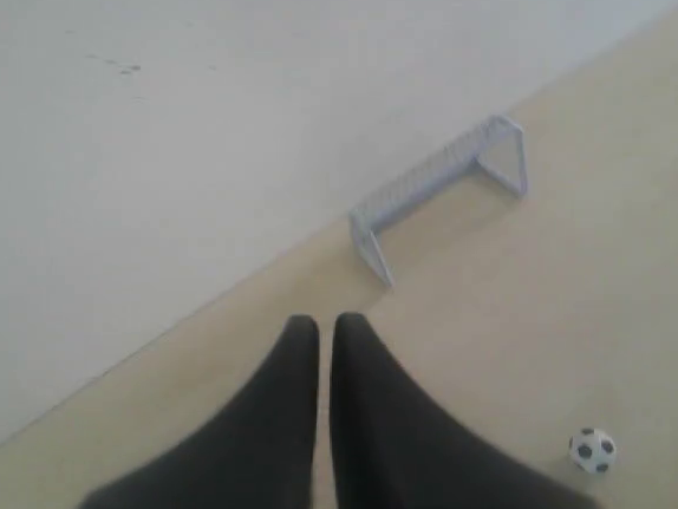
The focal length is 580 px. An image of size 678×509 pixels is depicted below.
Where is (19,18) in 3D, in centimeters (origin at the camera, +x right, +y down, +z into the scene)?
(-25.5, -18.9, 45.7)

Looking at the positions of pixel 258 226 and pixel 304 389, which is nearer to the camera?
pixel 304 389

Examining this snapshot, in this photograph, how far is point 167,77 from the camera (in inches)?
21.47

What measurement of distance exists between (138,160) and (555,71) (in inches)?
22.03

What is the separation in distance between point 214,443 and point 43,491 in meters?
0.730

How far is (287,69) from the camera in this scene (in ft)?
1.964

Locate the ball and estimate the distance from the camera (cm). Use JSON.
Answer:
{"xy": [592, 449], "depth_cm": 47.7}

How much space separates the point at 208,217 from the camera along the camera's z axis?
26.49 inches

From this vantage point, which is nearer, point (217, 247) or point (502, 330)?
point (502, 330)

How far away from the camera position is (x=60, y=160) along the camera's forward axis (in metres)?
0.547

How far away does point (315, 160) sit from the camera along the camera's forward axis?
69.4 cm

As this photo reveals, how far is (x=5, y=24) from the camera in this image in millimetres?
455

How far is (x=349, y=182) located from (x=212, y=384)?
299 millimetres

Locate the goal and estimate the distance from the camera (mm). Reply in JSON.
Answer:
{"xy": [442, 203], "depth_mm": 735}

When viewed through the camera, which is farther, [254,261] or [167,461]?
[254,261]

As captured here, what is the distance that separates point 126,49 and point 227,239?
0.858ft

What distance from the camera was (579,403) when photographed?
53.4cm

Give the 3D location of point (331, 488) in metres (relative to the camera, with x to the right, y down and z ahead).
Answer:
(-0.007, 0.221, 0.563)

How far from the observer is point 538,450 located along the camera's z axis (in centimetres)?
52.2
